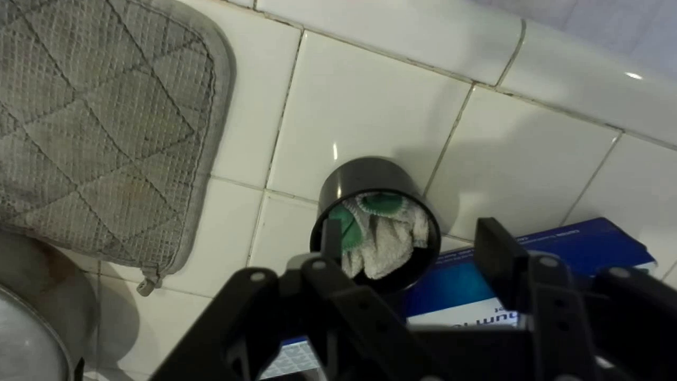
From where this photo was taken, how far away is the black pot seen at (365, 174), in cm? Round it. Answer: 25
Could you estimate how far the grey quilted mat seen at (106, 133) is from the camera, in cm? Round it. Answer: 26
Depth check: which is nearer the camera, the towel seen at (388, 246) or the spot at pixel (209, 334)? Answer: spot at pixel (209, 334)
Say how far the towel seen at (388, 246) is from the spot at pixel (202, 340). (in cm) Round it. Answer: 18
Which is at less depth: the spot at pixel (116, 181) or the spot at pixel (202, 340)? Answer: spot at pixel (202, 340)
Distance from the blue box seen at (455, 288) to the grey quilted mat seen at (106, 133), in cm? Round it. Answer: 26
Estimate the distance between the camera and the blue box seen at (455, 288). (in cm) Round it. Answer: 27
